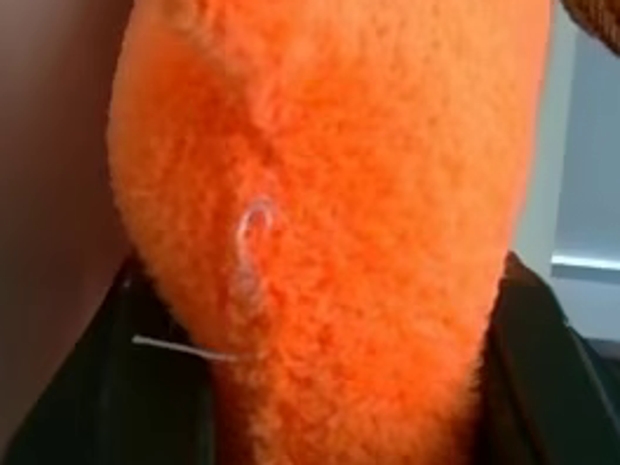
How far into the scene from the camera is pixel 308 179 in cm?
6.3

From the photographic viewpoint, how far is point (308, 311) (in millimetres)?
65

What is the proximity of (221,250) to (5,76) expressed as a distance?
33 mm

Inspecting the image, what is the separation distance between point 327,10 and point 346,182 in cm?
1.2

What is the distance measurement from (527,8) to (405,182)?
20 mm

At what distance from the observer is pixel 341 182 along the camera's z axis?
64 mm

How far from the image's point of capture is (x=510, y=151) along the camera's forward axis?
2.79 inches

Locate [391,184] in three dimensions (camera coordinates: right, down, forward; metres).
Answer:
(0.005, -0.003, 0.065)

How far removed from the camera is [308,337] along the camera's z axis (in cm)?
6.5

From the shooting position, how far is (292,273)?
6.4 centimetres

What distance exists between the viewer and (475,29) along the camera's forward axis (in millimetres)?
68

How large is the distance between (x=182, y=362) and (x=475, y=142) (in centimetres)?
2.6

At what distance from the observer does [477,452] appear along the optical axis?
7.3 centimetres

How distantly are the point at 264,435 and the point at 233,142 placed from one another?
0.069 ft

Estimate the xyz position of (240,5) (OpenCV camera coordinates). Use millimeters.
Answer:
(-5, -15, 59)

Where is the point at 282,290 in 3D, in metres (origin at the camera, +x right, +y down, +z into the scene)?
(-0.002, 0.004, 0.064)

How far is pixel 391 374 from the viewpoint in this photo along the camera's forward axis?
0.219 ft
